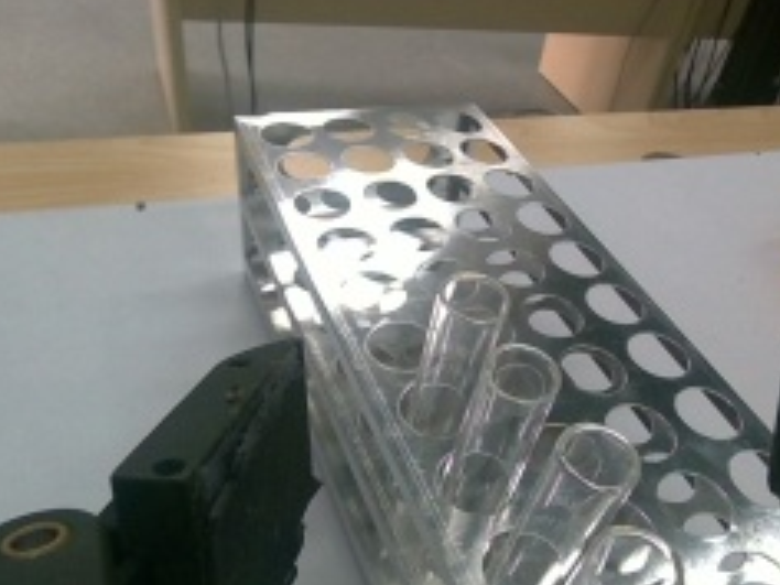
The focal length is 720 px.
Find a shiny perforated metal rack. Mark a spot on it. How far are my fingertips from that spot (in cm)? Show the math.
Where the fingertips would meet: pixel (532, 389), depth ≈ 11.2 cm
Shiny perforated metal rack: pixel (394, 196), depth ≈ 24.3 cm
Forward = object depth − fingertip depth = 24.3 − 11.2 = 13.1 cm
Right of the fingertips ≈ -3.5 cm
Down from the fingertips ≈ -6.3 cm
Straight-line distance = √(forward² + right² + down²) = √(13.1² + (-3.5)² + (-6.3)²) = 15.0 cm
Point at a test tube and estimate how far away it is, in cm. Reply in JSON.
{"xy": [626, 583], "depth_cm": 15.2}
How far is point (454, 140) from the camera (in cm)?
27.9
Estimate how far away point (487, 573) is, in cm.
14.9
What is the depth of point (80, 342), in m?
0.273
